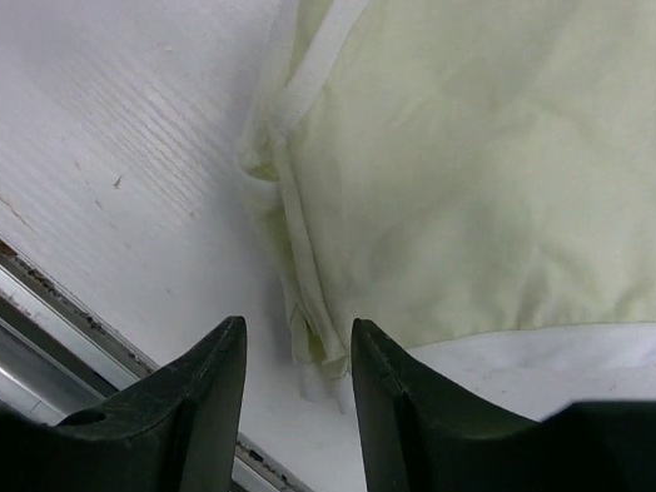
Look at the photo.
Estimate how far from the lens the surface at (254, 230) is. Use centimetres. about 16.3 cm
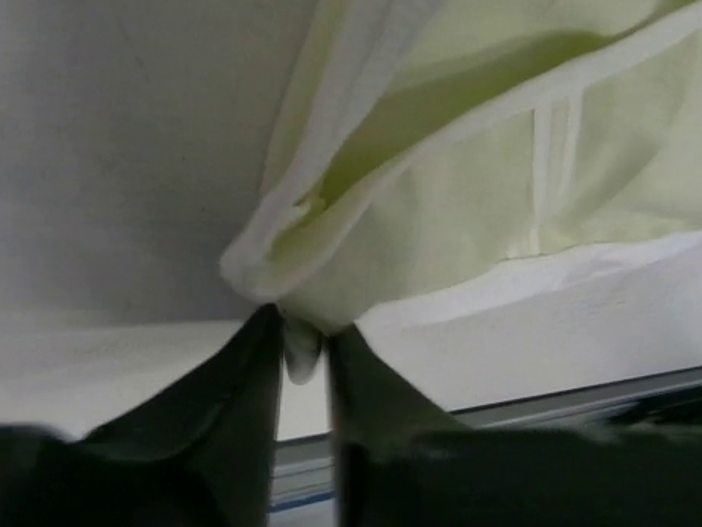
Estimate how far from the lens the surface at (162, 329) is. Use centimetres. about 13.9 cm
